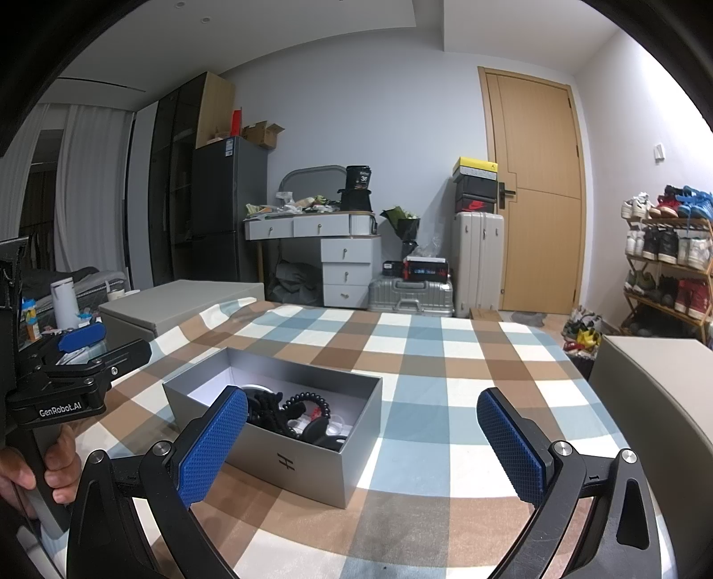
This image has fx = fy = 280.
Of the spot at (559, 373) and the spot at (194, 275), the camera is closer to the spot at (559, 373).
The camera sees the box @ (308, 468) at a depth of 15.5 centimetres.
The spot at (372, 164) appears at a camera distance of 195.9 centimetres.
